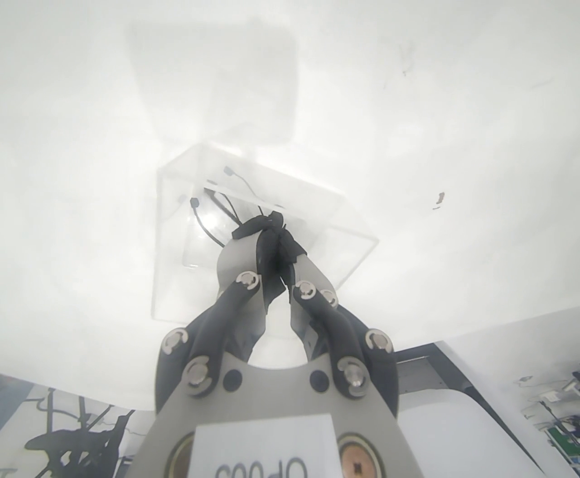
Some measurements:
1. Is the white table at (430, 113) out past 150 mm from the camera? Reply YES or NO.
NO
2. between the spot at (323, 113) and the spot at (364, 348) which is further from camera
I think the spot at (323, 113).
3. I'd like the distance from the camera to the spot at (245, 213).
It's 127 mm away.
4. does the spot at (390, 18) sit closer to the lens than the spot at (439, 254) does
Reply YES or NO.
YES
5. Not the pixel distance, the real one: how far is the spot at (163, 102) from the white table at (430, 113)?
It's about 128 mm.
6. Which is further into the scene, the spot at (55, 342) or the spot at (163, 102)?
The spot at (55, 342) is the farther one.
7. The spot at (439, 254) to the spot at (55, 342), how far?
Somewhere around 364 mm.
